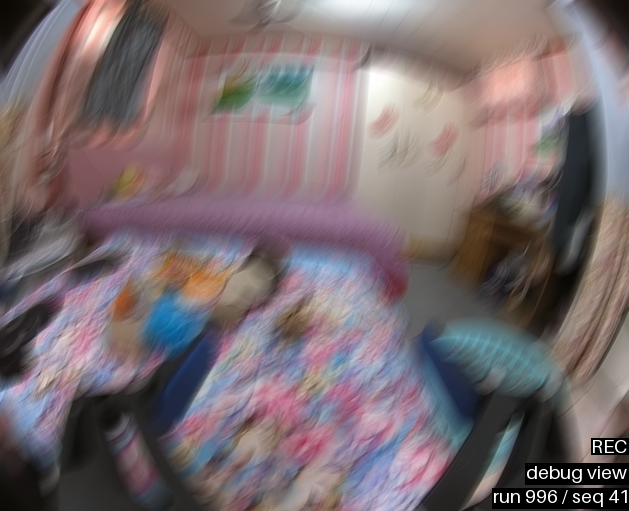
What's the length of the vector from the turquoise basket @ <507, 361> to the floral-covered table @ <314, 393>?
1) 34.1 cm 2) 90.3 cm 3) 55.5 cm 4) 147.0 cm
1
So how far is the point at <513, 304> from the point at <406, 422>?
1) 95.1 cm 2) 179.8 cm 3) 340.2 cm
2
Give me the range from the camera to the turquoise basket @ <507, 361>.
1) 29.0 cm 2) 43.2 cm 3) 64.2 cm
1
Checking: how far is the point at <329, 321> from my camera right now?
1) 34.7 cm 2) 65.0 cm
1
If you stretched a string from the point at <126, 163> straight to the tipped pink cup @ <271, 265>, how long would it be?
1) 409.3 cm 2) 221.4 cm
2
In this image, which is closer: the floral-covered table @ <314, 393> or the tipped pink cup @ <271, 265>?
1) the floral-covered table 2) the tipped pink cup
1
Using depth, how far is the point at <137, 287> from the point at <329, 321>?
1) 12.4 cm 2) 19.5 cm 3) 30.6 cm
3
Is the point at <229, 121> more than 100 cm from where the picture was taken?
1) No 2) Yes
2
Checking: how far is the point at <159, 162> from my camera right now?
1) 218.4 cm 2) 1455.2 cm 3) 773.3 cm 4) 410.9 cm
1
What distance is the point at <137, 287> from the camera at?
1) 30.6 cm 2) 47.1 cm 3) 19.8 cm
1
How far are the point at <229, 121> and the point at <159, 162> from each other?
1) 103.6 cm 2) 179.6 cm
1
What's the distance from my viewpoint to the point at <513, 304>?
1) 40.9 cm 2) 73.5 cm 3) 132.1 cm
3
